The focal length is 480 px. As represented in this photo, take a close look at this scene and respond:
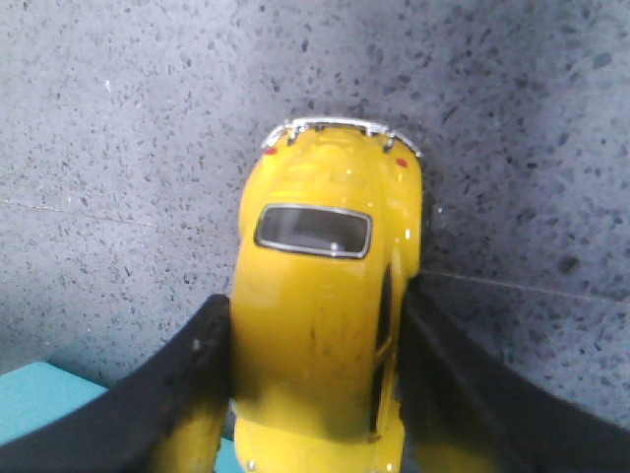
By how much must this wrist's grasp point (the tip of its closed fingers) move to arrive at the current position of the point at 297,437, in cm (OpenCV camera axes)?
(-0.3, 1.4, -1.2)

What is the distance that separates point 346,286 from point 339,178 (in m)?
0.023

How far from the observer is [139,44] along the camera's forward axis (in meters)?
0.163

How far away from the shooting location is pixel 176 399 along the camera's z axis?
6.9cm

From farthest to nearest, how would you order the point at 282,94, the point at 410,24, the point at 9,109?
the point at 9,109 → the point at 282,94 → the point at 410,24

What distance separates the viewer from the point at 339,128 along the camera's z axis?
4.68 inches

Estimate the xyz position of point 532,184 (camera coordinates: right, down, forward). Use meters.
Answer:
(0.051, -0.008, 0.115)

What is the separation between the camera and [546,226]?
0.379ft

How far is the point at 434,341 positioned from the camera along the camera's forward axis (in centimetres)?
8.9

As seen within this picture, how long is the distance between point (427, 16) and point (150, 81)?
0.310 ft

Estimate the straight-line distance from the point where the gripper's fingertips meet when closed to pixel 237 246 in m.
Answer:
0.056

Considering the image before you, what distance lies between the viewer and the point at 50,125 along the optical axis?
7.57 inches

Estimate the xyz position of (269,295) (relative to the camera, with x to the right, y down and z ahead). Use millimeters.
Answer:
(-10, 16, 101)

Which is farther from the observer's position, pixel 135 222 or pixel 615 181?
pixel 135 222

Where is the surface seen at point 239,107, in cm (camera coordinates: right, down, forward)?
(-2.3, -3.3, 14.9)

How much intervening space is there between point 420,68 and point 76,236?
0.502ft

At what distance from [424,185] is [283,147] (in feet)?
0.127

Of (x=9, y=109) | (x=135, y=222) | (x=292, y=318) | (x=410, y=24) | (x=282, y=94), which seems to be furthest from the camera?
(x=9, y=109)

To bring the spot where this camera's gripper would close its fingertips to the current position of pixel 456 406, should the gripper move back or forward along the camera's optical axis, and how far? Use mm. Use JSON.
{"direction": "back", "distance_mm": 42}

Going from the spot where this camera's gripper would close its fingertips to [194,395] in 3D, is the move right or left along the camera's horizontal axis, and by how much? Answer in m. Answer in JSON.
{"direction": "left", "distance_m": 0.019}

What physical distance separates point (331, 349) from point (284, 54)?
0.274ft

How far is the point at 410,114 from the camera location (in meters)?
0.125

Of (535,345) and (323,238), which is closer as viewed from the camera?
(323,238)

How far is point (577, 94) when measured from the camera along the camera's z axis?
10.7cm

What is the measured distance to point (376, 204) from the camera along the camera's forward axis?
0.104m

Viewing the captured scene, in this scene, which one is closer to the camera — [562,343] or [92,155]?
[562,343]

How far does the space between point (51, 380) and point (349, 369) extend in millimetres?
165
